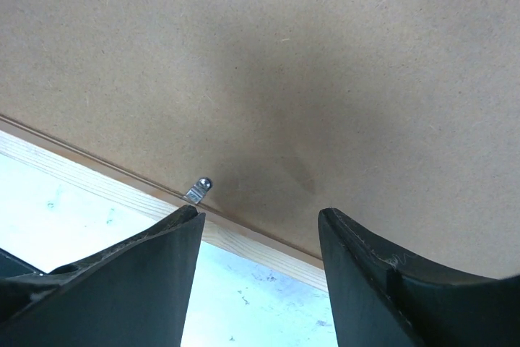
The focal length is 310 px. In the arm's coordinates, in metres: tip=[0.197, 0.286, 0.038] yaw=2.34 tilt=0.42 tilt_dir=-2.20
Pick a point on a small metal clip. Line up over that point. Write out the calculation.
Small metal clip: at (200, 188)
Spot straight below the gripper: (262, 186)
Offset right in the picture ≈ -0.035 m
Offset up in the picture ≈ -0.003 m
Picture right, in the arm's axes = (cos(yaw), sin(yaw)) = (cos(2.34), sin(2.34)) = (-0.696, 0.718)
Picture up, in the arm's axes = (-sin(yaw), cos(yaw)) = (-0.718, -0.696)
Move = offset right * picture right + offset up * picture up = -0.035 * (-0.696, 0.718) + (-0.003) * (-0.718, -0.696) = (0.027, -0.023) m
Goal = tip + move = (0.197, 0.286) + (0.027, -0.023) = (0.224, 0.263) m
Distance to move = sqrt(0.027^2 + (-0.023)^2) = 0.035 m
Lined up before moving (within 0.02 m)? 0.035 >= 0.02, so no
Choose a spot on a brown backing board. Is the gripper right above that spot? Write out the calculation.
Brown backing board: at (378, 108)
Spot straight below the gripper: (262, 186)
Offset right in the picture ≈ 0.055 m
Offset up in the picture ≈ 0.044 m
Picture right, in the arm's axes = (cos(yaw), sin(yaw)) = (cos(2.34), sin(2.34)) = (-0.696, 0.718)
Picture up, in the arm's axes = (-sin(yaw), cos(yaw)) = (-0.718, -0.696)
Move = offset right * picture right + offset up * picture up = 0.055 * (-0.696, 0.718) + 0.044 * (-0.718, -0.696) = (-0.070, 0.009) m
Goal = tip + move = (0.197, 0.286) + (-0.070, 0.009) = (0.127, 0.295) m
Distance to move = sqrt((-0.070)^2 + 0.009^2) = 0.071 m
Lined up (within 0.02 m)? 0.071 >= 0.02, so no
